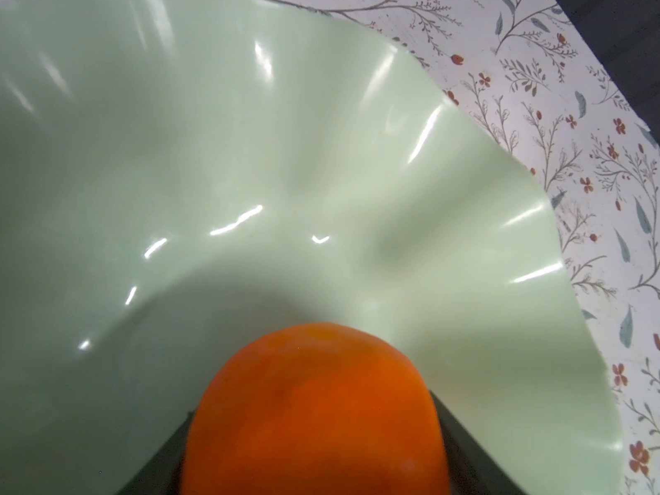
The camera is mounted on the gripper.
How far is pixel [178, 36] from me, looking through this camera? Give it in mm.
Relative to the camera, pixel [178, 36] sits at a depth of 78 mm.
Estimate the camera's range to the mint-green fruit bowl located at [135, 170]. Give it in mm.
The mint-green fruit bowl located at [135, 170] sits 91 mm from the camera.
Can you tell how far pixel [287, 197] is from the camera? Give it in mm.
The range from the camera to pixel [287, 197] is 126 mm.
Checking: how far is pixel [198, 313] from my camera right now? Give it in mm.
Seen from the camera, pixel [198, 313] lies at a depth of 116 mm.
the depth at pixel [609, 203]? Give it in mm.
The camera depth at pixel [609, 203] is 238 mm.
